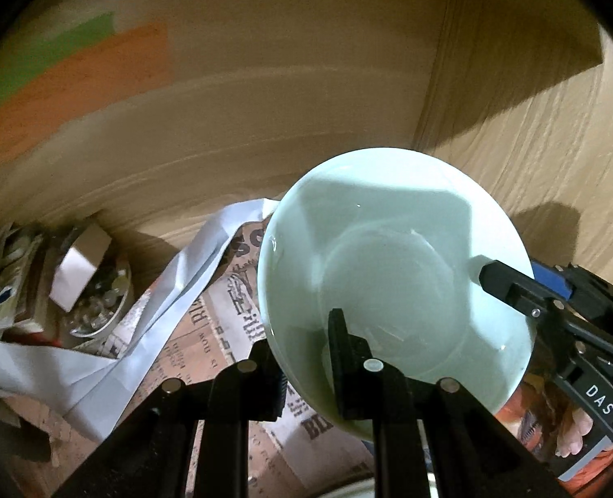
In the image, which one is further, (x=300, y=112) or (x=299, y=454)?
(x=300, y=112)

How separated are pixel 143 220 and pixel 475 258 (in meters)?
0.310

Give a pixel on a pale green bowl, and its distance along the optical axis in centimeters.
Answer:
(393, 272), 14.1 centimeters

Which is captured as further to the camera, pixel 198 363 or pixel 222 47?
pixel 198 363

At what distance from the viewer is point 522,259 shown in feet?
0.344

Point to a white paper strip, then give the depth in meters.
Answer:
(181,288), 0.239 meters

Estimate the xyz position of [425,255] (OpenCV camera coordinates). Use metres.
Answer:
(0.075, 0.004, 0.145)

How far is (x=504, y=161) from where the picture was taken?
8.33 inches

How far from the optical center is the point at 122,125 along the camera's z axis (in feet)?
0.525

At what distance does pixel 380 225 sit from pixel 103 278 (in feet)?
0.842

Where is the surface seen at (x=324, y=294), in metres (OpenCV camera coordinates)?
(0.010, 0.025, 0.133)

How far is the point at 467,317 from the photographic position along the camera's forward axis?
125 millimetres

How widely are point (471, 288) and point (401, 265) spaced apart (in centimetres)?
4.9

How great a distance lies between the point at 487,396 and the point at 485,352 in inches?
1.19

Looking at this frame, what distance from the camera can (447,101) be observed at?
0.251 meters

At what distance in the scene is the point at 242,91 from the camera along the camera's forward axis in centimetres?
19.7

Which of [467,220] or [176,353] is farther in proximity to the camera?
[176,353]

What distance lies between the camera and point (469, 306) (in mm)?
127

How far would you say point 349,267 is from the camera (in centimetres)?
14.0
